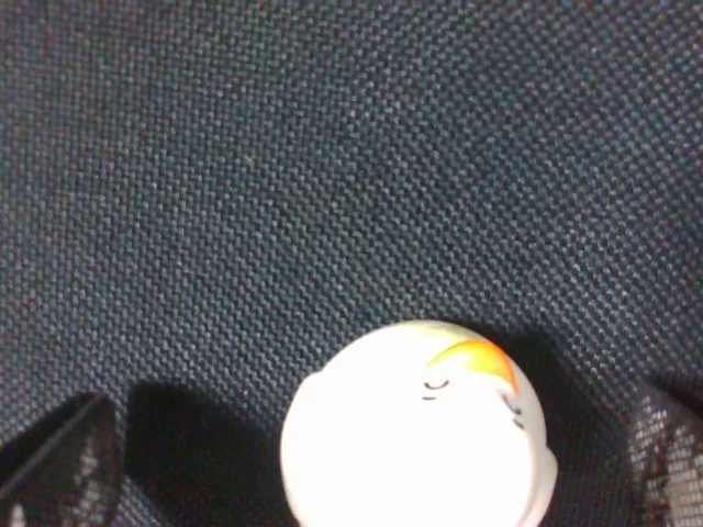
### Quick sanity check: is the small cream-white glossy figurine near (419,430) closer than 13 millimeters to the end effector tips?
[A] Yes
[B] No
B

